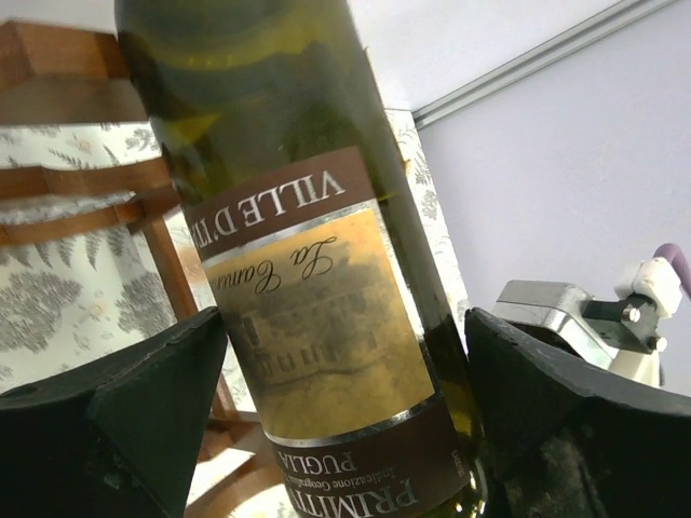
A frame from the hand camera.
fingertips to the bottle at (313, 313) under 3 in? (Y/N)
Y
